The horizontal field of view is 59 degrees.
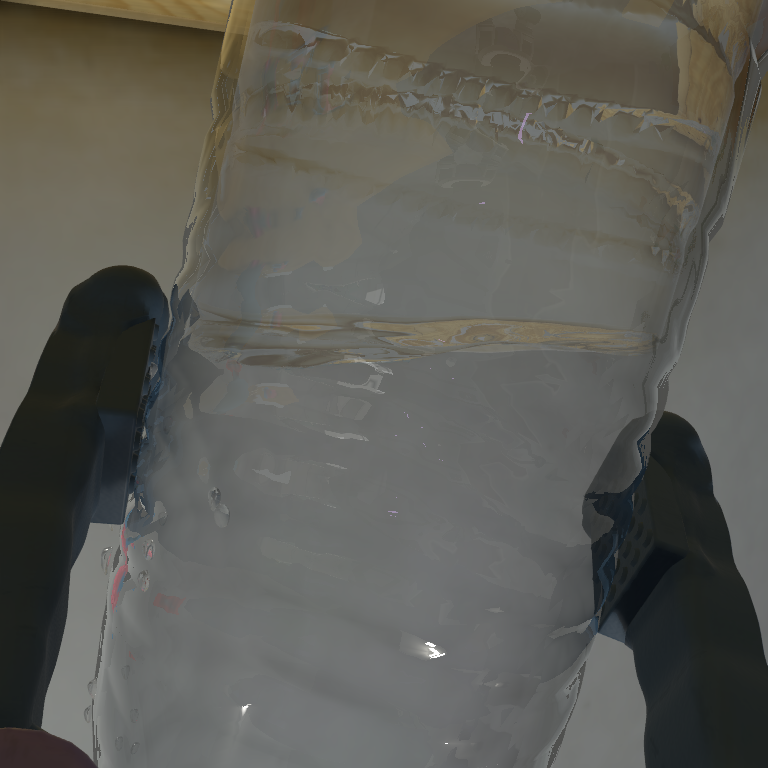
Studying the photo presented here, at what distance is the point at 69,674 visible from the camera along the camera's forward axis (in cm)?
33.8

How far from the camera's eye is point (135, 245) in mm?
333

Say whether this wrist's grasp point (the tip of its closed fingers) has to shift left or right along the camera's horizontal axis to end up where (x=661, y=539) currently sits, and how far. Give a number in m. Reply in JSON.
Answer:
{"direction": "right", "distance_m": 0.041}

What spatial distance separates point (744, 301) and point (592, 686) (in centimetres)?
32.5

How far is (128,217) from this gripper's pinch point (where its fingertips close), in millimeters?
246

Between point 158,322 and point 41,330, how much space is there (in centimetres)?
23.2

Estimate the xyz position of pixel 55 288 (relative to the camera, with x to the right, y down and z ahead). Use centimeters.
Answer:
(-15.3, -4.4, 31.8)

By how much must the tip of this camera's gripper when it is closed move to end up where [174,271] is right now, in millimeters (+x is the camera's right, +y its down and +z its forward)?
(-107, -60, 207)

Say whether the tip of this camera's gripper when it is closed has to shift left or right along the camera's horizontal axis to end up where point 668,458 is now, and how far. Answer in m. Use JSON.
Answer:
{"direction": "right", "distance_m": 0.050}

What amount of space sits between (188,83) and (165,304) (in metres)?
0.261

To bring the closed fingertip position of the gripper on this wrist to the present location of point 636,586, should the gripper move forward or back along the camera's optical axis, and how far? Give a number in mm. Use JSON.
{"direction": "back", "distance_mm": 28}

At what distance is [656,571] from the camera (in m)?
0.105

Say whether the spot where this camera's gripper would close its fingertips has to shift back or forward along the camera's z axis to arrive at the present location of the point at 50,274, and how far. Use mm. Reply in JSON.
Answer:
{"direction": "forward", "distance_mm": 181}

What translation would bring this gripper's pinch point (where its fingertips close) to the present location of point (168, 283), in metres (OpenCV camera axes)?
(-0.109, -0.054, 0.206)

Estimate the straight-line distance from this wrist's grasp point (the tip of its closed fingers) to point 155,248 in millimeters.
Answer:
242

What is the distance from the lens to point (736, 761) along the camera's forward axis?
7.6cm

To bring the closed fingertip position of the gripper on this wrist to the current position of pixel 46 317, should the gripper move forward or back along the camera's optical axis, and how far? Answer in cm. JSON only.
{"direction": "forward", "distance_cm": 18.2}

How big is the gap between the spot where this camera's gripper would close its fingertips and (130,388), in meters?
0.054

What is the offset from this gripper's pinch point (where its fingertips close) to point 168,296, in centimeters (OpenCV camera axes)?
(-10.9, -4.8, 20.7)

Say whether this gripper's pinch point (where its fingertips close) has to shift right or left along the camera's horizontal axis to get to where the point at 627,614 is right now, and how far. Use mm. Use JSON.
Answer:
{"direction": "right", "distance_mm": 38}
